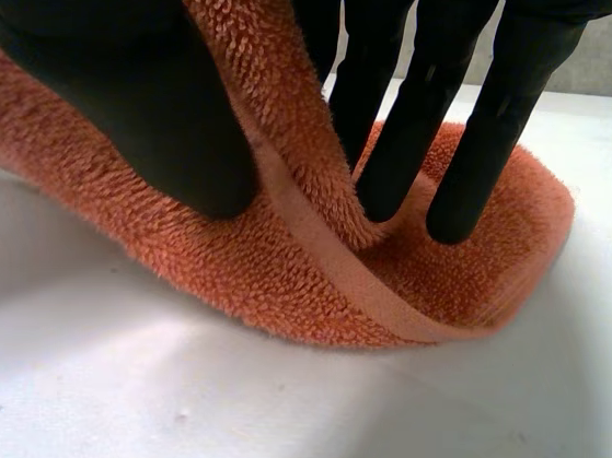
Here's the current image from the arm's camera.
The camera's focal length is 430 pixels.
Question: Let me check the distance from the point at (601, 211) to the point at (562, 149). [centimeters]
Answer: About 10.9 centimeters apart.

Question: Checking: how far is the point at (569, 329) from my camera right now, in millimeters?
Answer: I'd say 120 millimeters.

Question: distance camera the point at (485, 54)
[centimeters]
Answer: The camera is 56.6 centimeters from the point at (485, 54).

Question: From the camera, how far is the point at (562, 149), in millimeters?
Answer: It's about 281 millimeters away.

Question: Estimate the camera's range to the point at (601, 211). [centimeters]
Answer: Depth: 18.9 centimeters.

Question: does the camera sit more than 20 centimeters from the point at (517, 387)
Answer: No

